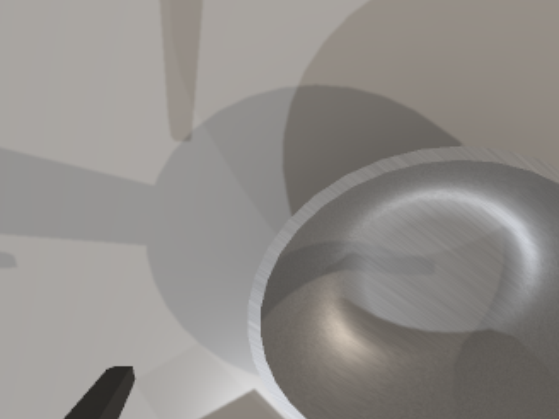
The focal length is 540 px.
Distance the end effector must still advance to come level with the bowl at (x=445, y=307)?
Only counting the approach direction, the bowl at (x=445, y=307) is forward of the fingertip plane by 3.2 cm.

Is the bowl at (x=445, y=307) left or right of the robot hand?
To center on the bowl at (x=445, y=307), the arm must translate right.

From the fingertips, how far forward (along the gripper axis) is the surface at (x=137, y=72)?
The forward offset of the surface at (x=137, y=72) from the gripper's fingertips along the gripper's pointing direction is 3.5 cm.

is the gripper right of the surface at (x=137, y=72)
yes

